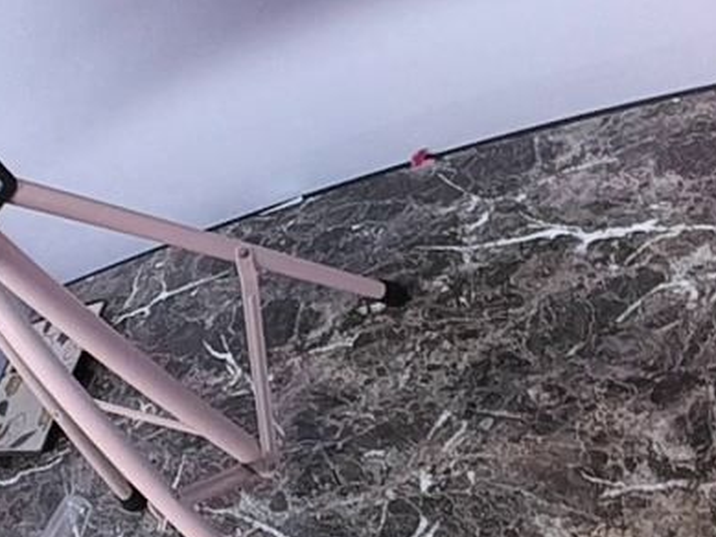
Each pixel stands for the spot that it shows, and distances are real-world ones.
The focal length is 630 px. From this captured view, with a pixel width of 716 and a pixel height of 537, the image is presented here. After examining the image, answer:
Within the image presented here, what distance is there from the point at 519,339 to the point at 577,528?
0.141 meters

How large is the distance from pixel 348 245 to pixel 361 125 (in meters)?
0.132

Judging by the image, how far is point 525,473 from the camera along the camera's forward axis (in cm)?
34.4

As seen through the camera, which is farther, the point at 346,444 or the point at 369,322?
the point at 369,322

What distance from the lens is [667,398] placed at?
327mm

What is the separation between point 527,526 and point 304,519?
0.157 metres

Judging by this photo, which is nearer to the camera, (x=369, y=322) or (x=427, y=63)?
(x=369, y=322)

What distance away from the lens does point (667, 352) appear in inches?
13.59

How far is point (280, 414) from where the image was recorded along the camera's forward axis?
480 millimetres

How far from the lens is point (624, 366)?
0.355 m

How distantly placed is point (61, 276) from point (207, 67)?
1.608ft

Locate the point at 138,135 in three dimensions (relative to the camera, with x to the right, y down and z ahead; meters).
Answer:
(-0.252, -0.154, 0.687)

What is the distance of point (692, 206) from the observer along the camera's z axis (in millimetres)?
404

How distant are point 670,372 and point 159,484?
0.940 ft

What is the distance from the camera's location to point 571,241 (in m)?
0.443

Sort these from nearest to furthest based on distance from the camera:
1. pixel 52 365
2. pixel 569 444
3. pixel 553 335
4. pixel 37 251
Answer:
pixel 52 365 → pixel 569 444 → pixel 553 335 → pixel 37 251

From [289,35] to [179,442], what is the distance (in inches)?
14.91

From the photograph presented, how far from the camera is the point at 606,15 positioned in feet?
1.579

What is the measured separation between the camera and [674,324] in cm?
35.4

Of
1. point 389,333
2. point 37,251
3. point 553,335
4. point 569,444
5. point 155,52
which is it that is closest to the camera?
point 569,444

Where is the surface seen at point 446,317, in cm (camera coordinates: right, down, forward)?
(6.5, 3.6, 45.8)

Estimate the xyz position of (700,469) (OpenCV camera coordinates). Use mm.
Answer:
(181, 106, 289)

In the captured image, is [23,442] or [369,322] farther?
[23,442]
